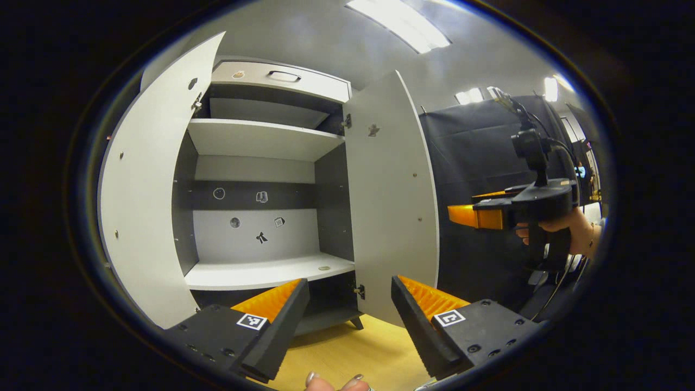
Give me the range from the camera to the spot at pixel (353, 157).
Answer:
48.4 cm
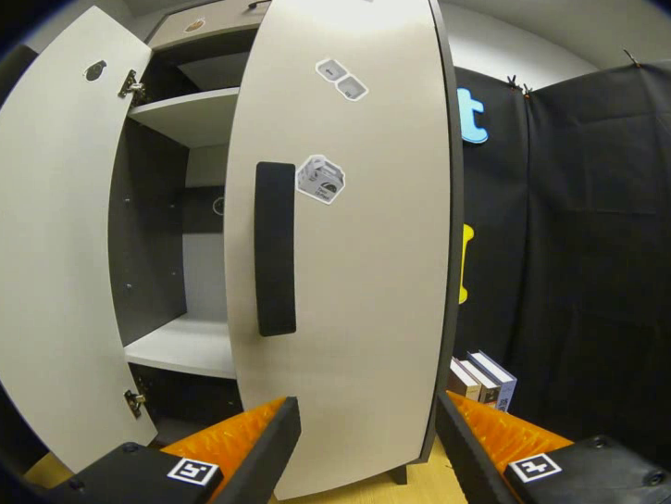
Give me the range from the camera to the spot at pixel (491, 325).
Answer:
96.0 cm
